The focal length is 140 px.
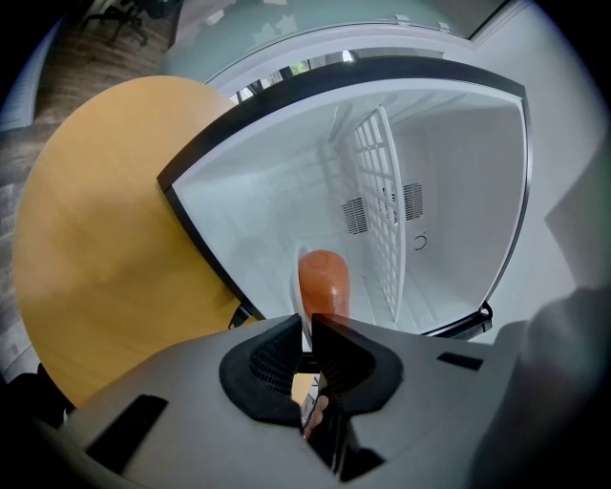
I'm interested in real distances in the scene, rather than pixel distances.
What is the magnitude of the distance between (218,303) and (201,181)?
0.552 ft

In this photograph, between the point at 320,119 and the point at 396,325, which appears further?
the point at 396,325

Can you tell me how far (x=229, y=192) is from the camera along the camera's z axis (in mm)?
191

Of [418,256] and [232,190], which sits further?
[418,256]

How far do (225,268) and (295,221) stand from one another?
0.219 metres

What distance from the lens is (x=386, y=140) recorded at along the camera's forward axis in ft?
0.373

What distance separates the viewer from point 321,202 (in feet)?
1.071

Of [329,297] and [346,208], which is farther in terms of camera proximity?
[346,208]

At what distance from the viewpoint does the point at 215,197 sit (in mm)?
164

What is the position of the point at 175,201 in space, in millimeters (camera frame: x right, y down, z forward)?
(-147, -48, 126)

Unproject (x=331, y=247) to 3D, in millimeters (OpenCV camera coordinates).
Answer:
(70, 11, 386)

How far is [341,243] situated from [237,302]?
0.921ft

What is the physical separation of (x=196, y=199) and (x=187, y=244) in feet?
0.227

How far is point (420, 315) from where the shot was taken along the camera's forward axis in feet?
0.798

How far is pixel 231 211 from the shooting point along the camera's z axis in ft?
0.626

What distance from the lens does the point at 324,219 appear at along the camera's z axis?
34.7cm

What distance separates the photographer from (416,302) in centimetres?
27.1

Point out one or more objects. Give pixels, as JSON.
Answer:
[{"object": "white wire shelf", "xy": [377, 190]}]
